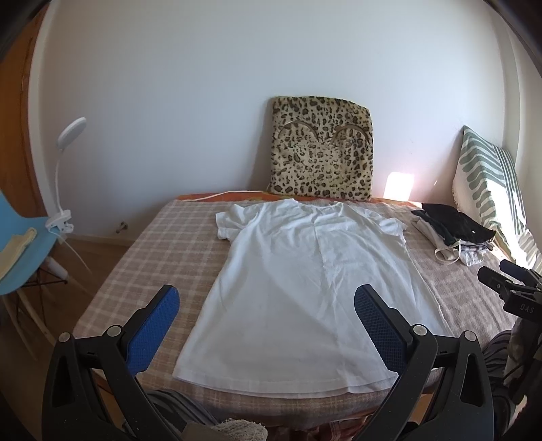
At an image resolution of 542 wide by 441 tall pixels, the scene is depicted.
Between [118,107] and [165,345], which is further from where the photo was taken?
[118,107]

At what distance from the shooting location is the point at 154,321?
7.4cm

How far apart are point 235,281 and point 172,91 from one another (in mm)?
756

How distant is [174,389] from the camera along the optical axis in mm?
182

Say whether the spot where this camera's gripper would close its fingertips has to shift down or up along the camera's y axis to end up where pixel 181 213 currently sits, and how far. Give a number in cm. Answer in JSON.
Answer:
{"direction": "up", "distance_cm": 7.3}

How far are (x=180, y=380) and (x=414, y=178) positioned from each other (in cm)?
105.4

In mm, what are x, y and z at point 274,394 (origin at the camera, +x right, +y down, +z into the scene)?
(8, 196, 186)

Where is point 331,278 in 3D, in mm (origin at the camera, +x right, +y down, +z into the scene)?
(111, 92, 347)

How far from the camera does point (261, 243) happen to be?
1.460ft

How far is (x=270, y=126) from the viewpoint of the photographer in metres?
0.70

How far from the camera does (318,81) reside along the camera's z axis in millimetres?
606

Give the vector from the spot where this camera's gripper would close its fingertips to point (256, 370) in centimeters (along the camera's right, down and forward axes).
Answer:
(-1.4, 14.4, 8.2)

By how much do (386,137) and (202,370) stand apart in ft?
3.02

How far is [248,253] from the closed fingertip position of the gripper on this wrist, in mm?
286

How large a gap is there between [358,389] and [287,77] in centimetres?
84.7

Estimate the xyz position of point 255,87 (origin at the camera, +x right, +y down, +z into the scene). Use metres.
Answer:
(-0.046, -0.501, 0.629)

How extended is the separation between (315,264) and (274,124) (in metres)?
0.51

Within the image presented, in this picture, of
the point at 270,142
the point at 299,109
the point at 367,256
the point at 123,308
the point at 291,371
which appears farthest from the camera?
the point at 270,142

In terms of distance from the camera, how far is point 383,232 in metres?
0.47

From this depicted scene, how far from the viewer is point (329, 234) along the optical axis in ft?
1.55

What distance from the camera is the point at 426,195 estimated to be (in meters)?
0.80

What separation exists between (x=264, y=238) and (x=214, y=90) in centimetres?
59.1

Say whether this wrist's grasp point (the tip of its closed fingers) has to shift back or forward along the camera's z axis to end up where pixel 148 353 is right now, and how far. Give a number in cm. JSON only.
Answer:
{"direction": "back", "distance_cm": 6.6}

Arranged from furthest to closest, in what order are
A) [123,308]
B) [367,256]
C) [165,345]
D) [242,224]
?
1. [242,224]
2. [367,256]
3. [123,308]
4. [165,345]

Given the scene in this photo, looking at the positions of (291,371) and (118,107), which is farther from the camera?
(118,107)

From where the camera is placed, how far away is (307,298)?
31.0 centimetres

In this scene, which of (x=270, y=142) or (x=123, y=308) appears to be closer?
(x=123, y=308)
